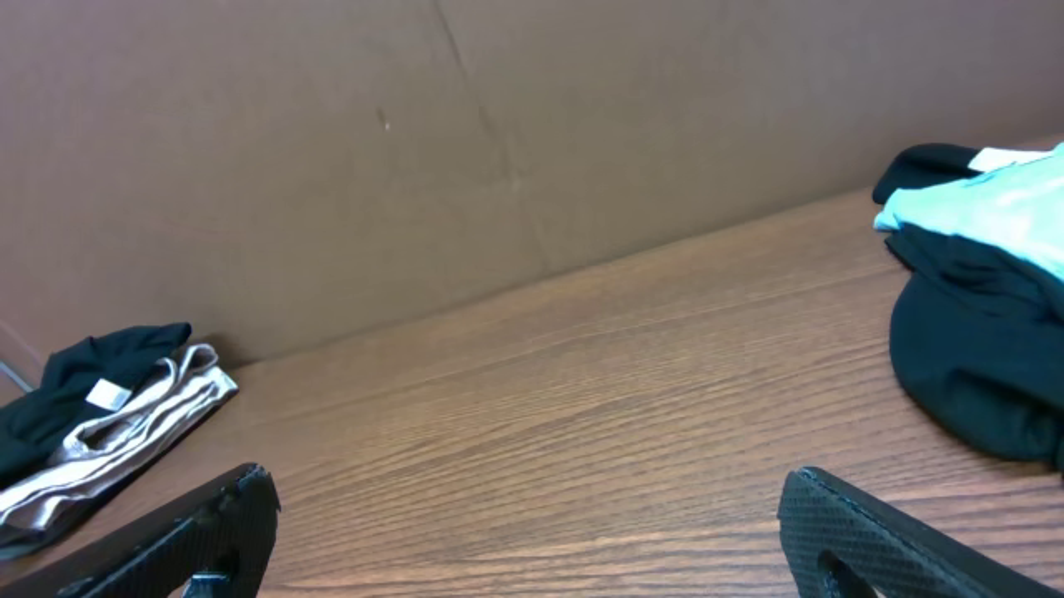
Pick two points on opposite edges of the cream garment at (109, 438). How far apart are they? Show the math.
True size ≈ 6.9 cm
Edges: (95, 421), (136, 471)
Apparent size = √((136 − 95)² + (471 − 421)²) = 65 px
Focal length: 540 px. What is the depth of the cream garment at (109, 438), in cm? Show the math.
Distance = focal length × true size / apparent size = 540 × 6.9 / 65 = 57.3 cm
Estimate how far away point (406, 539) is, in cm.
36.0
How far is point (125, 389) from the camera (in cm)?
61.4
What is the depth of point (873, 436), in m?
0.30
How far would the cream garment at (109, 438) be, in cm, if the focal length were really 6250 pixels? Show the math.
Distance = focal length × true size / apparent size = 6250 × 6.9 / 65 = 663.5 cm
